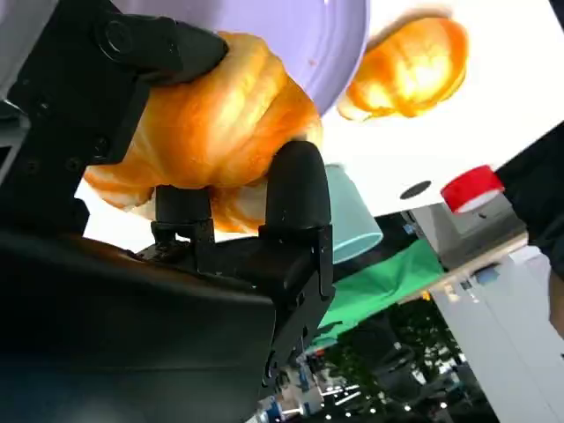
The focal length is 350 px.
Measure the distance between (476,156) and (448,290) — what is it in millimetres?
2246

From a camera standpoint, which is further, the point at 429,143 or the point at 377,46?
the point at 429,143

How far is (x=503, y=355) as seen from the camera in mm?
2221

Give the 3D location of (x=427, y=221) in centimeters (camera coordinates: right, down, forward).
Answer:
(91.7, 4.2, 217.1)

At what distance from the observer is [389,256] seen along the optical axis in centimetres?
101.4

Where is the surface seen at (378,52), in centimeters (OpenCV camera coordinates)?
(6.8, -11.6, 24.4)

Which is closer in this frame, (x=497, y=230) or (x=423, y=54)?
(x=423, y=54)

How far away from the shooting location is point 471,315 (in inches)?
93.44

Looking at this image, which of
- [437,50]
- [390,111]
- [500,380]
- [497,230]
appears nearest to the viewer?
[437,50]

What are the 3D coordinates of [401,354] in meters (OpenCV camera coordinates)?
(0.710, 0.835, 2.046)

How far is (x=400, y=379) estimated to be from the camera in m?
2.02

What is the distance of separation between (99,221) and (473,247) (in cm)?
209.5

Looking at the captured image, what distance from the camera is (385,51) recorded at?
0.24 meters

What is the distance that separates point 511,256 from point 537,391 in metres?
0.86

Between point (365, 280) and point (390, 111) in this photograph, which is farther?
point (365, 280)

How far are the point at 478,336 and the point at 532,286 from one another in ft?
1.79

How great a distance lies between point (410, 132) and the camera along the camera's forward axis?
0.40 m

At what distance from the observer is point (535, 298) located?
2.02 m

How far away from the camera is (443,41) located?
0.23 m

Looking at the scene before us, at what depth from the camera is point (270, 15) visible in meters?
0.20

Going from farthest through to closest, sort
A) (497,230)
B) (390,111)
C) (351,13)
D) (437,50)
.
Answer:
(497,230)
(390,111)
(437,50)
(351,13)

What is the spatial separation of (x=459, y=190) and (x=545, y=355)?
2072mm

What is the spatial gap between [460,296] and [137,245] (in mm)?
2524
